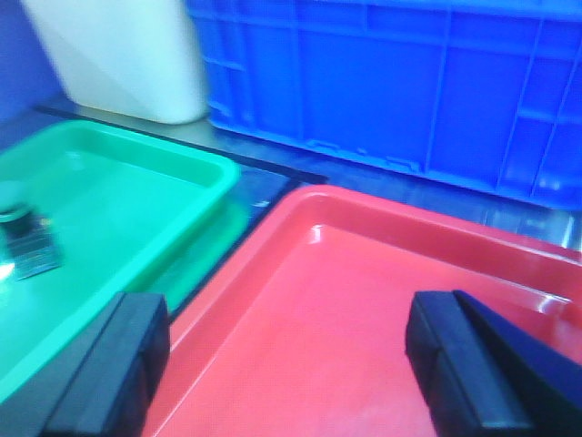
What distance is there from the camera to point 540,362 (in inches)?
3.11

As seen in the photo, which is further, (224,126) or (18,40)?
(18,40)

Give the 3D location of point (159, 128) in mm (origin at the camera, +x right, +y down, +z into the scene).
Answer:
(-163, -95, 560)

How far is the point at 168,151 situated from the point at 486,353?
16.31 inches

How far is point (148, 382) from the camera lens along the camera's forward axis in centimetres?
9.8

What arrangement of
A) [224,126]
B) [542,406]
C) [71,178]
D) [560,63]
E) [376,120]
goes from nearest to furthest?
[542,406]
[560,63]
[376,120]
[71,178]
[224,126]

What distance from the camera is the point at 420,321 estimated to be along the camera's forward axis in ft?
0.34

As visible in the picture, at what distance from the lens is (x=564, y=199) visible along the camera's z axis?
387mm

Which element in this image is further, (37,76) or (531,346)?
(37,76)

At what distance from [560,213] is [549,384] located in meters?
0.38

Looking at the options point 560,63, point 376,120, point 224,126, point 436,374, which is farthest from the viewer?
point 224,126

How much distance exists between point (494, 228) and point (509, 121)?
0.318 ft

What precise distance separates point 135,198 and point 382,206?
0.805 ft

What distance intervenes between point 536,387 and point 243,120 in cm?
47.1

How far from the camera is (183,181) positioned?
465mm

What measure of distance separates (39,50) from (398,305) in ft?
1.91

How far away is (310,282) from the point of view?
34.9 cm

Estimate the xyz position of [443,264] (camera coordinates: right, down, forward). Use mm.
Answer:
(120, 47, 352)

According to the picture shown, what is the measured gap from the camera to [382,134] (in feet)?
1.44

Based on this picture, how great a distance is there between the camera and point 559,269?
0.31 meters

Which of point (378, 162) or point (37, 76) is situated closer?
point (378, 162)

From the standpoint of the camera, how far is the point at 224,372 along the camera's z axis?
0.971 ft

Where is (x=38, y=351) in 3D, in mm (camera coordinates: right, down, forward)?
(-157, 92, 283)
